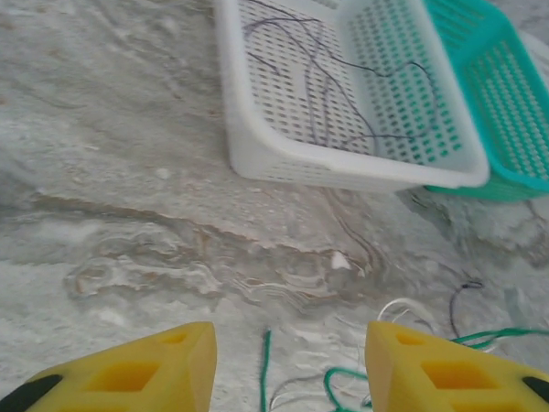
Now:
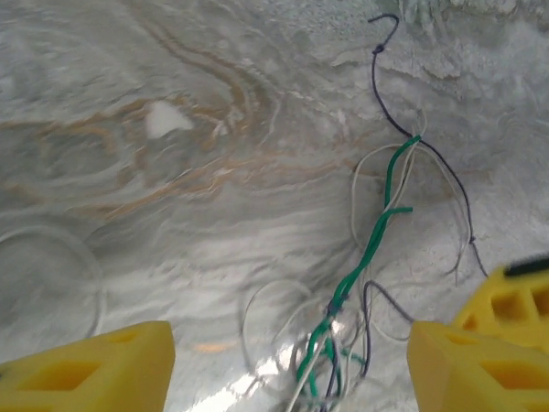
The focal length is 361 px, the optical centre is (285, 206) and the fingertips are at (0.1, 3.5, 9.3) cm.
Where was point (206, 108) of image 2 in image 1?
[356, 261]
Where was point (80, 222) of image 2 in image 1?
[299, 298]
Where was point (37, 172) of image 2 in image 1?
[287, 269]
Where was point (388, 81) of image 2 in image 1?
[443, 271]
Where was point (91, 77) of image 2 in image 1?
[313, 233]
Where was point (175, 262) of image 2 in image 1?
[334, 335]
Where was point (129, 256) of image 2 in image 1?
[315, 324]
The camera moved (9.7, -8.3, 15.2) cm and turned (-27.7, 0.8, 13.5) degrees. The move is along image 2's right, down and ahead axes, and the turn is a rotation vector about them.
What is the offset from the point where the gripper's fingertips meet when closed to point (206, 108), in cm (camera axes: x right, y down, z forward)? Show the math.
Same point in image 1: (356, 261)
Lens distortion: small
Corrected for the turn = (356, 261) rotated by (27.7, -0.8, -13.5) degrees = (344, 64)
Shift in x = 344 − 206 = 138 px
Pixels from centre = 344 − 285 = 59 px
Depth = (focal length × move right − pixels from centre × move ahead) ÷ shift = (361 × 9.7 − 59 × 15.2) ÷ 138 = (3501.7 − 896.8) ÷ 138 = 2604.9 ÷ 138 = 18.9 cm
Right of the camera = (x − centre x) × depth ÷ focal length = (206 − 285) × 18.9 ÷ 361 = -4.1 cm
Down from the camera = (y − centre y) × depth ÷ focal length = (108 − 206) × 18.9 ÷ 361 = -5.1 cm
From the fingertips = (right, down, depth) − fingertips = (-4.1, -5.1, 18.9) − (0.1, 3.5, 9.3) = (-4.2, -8.6, 9.6) cm
Is that point where the fingertips would close? no
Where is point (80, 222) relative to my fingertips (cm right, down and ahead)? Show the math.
Same point in image 1: (299, 298)
Lens distortion: small
Corrected for the turn = (299, 298) rotated by (27.7, -0.8, -13.5) degrees = (294, 116)
Shift in x = 294 − 80 = 214 px
Pixels from centre = 294 − 285 = 9 px
Depth = (focal length × move right − pixels from centre × move ahead) ÷ shift = (361 × 9.7 − 9 × 15.2) ÷ 214 = (3501.7 − 136.8) ÷ 214 = 3364.9 ÷ 214 = 15.7 cm
Right of the camera = (x − centre x) × depth ÷ focal length = (80 − 285) × 15.7 ÷ 361 = -8.9 cm
Down from the camera = (y − centre y) × depth ÷ focal length = (222 − 206) × 15.7 ÷ 361 = 0.7 cm
From the fingertips = (right, down, depth) − fingertips = (-8.9, 0.7, 15.7) − (0.1, 3.5, 9.3) = (-9.0, -2.8, 6.4) cm
Is that point where the fingertips would close? no
